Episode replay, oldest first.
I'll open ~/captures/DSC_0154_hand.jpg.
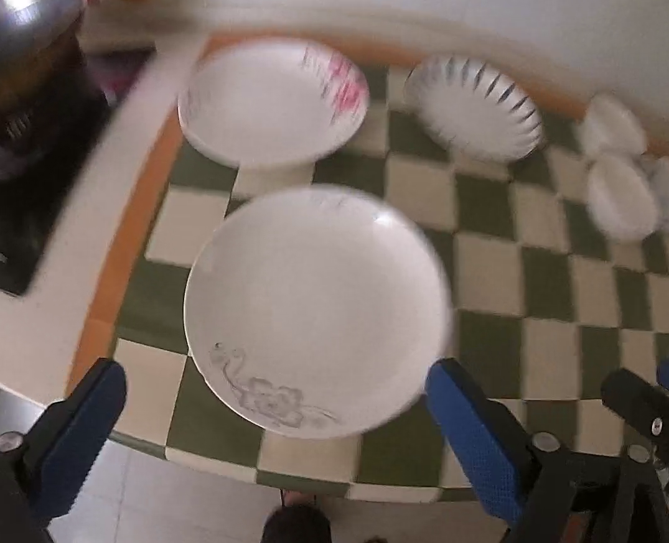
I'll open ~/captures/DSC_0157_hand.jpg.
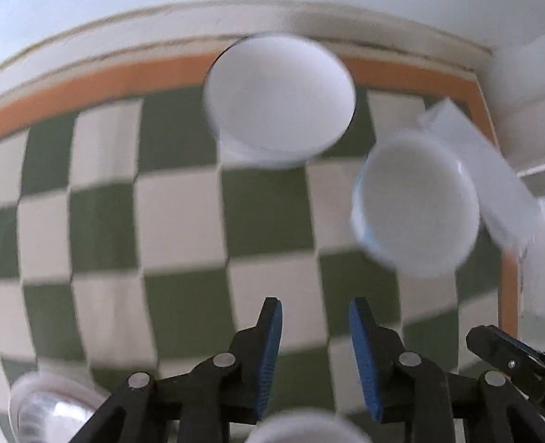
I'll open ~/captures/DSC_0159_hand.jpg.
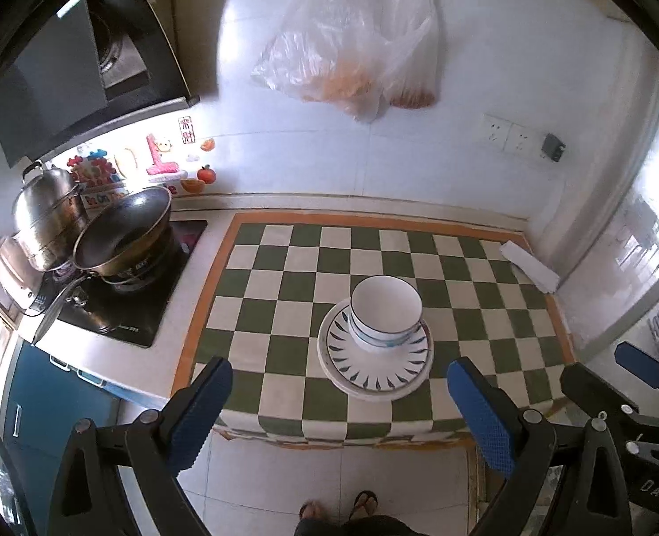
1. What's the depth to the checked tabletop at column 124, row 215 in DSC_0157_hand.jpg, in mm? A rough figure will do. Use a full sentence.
The range from the camera to the checked tabletop at column 124, row 215 in DSC_0157_hand.jpg is 223 mm.
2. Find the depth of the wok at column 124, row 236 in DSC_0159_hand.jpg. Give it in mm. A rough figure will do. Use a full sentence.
The wok at column 124, row 236 in DSC_0159_hand.jpg is at a depth of 602 mm.
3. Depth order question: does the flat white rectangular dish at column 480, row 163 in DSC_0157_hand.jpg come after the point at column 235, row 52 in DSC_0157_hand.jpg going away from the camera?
Yep
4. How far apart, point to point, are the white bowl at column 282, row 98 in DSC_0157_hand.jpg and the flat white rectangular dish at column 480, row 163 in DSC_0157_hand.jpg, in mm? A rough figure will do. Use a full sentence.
Taking depth into account, the white bowl at column 282, row 98 in DSC_0157_hand.jpg and the flat white rectangular dish at column 480, row 163 in DSC_0157_hand.jpg are 226 mm apart.
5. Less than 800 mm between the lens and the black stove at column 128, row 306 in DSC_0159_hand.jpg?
Yep
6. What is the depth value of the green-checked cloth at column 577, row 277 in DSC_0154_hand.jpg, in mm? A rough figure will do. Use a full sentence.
The distance from the camera to the green-checked cloth at column 577, row 277 in DSC_0154_hand.jpg is 385 mm.
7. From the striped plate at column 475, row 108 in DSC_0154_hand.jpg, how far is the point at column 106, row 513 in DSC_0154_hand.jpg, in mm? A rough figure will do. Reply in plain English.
Straight-line distance, the striped plate at column 475, row 108 in DSC_0154_hand.jpg to the point at column 106, row 513 in DSC_0154_hand.jpg: 1324 mm.
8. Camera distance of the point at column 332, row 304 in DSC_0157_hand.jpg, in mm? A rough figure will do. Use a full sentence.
Along the camera's viewing axis, the point at column 332, row 304 in DSC_0157_hand.jpg is 234 mm out.
